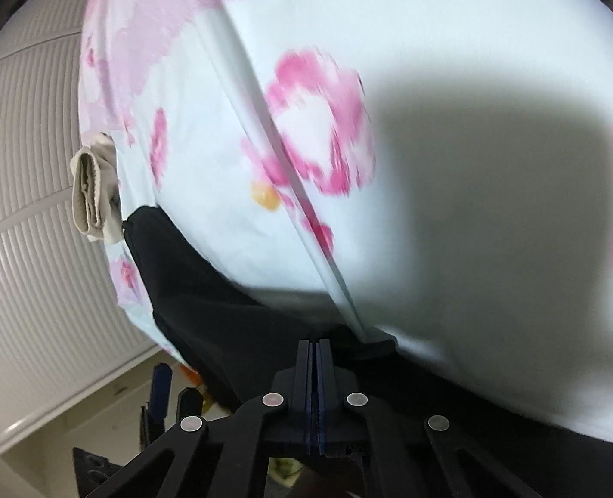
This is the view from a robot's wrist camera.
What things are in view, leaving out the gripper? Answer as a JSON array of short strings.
["floral sheet", "black cloth", "folded beige cloth", "pale ribbed panel"]

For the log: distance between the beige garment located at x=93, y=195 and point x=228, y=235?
36.1 cm

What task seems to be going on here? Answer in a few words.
Handling or folding clothes

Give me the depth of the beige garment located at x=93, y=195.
34.2 cm

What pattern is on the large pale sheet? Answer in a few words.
Pink flowers

